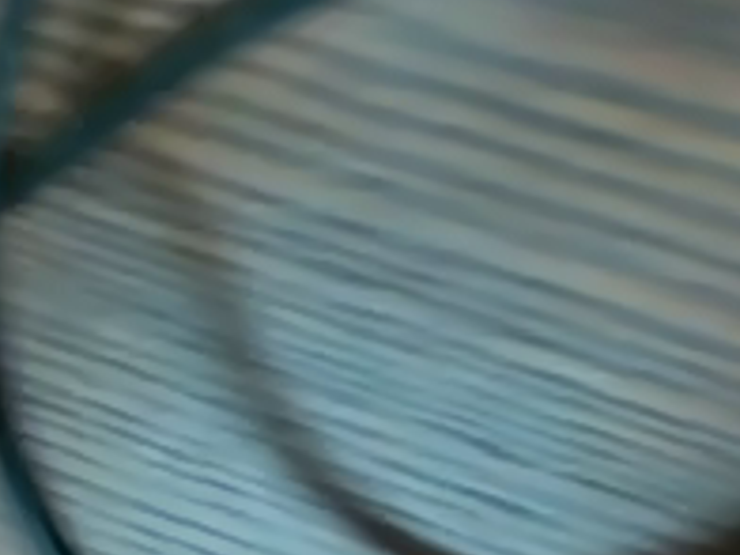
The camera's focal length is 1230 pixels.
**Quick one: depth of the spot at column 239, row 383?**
134 mm from the camera.

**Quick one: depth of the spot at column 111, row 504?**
143 mm from the camera.

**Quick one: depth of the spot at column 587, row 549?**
135 mm from the camera.

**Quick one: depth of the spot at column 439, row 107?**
119 mm from the camera.

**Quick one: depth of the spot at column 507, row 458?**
132 mm from the camera.

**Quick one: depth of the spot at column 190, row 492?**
140 mm from the camera.

